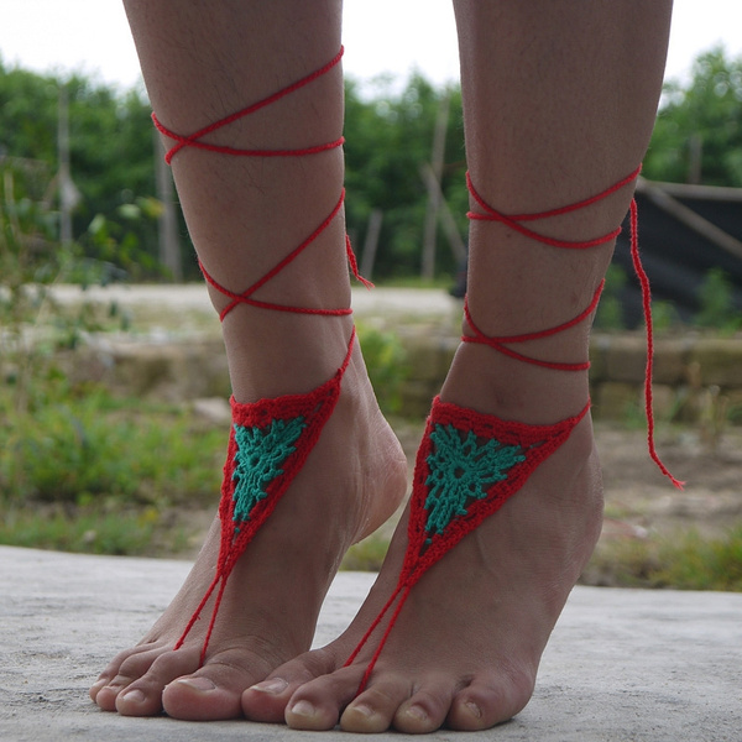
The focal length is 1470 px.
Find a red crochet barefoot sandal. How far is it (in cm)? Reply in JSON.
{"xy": [266, 421], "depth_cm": 81.2}
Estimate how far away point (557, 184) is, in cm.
77.5
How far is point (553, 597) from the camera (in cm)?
80.4
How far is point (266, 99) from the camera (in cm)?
77.9
